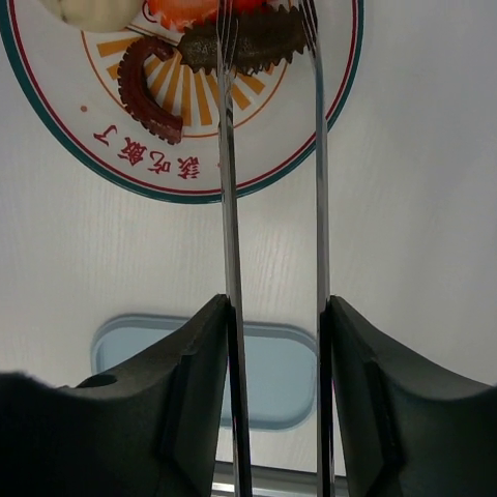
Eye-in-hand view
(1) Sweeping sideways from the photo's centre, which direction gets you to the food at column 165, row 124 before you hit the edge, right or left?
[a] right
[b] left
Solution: b
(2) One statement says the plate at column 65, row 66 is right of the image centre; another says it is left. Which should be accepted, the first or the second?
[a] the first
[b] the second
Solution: b
